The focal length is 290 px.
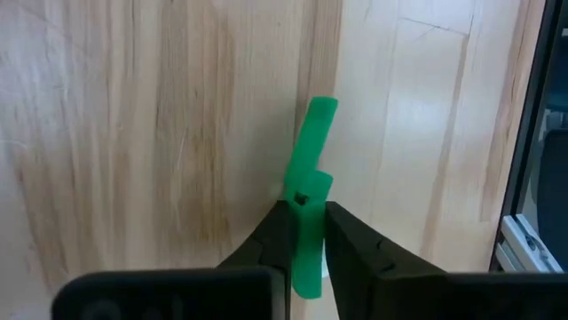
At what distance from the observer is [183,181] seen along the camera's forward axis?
0.298ft

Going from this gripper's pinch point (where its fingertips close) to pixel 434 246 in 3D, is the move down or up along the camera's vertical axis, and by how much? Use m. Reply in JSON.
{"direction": "down", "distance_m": 0.023}

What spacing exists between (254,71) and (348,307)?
0.246ft

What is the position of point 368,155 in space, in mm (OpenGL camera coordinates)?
(33, 3, -115)

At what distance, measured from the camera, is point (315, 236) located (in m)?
0.095

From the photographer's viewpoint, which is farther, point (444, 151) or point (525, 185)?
point (525, 185)

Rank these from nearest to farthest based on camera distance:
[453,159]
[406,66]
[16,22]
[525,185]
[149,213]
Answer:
[16,22] → [149,213] → [406,66] → [453,159] → [525,185]

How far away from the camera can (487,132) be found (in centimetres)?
13.9

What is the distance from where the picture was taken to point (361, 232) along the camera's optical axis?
7.8 cm

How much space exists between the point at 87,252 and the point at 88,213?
0.040 ft

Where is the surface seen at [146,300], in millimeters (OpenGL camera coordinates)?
(-17, -17, -36)

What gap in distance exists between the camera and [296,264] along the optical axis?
0.307 ft

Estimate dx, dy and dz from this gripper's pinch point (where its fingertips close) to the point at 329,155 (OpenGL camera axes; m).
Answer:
(0.006, 0.022, 0.001)

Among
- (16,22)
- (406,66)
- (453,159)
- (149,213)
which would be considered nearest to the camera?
(16,22)

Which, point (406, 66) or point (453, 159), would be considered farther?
point (453, 159)

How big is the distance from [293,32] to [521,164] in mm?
146

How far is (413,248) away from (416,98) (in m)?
0.071

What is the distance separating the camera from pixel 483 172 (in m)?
0.144

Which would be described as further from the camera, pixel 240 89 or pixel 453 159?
pixel 453 159

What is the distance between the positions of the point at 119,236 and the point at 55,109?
40 millimetres

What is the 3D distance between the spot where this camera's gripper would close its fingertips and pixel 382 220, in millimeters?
37

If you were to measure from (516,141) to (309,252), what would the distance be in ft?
0.431

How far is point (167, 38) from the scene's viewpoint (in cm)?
8.0

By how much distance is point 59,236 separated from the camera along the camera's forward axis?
8.1cm

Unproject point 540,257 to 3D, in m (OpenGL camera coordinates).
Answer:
(0.145, -0.054, -0.162)

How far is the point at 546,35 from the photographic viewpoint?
0.139 meters

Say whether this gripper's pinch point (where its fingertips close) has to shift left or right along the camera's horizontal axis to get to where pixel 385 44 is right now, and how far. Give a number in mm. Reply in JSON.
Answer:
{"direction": "right", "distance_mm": 27}
